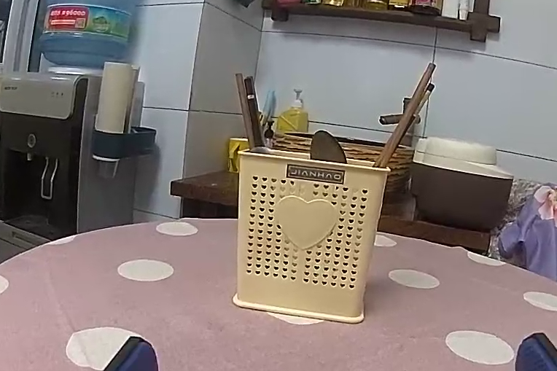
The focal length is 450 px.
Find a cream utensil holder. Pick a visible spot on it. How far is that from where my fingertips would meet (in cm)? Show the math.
Where the fingertips would meet: at (339, 334), depth: about 12.9 cm
Cream utensil holder: at (309, 215), depth: about 41.8 cm
Ahead = object depth - fingertip depth = 41.8 - 12.9 = 28.9 cm
Right of the fingertips: about -2.6 cm
Down from the fingertips: about -3.2 cm
Straight-line distance = sqrt(ahead^2 + right^2 + down^2) = sqrt(28.9^2 + (-2.6)^2 + (-3.2)^2) = 29.2 cm
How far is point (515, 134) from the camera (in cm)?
134.2
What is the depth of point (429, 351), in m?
0.391
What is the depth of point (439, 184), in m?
0.943
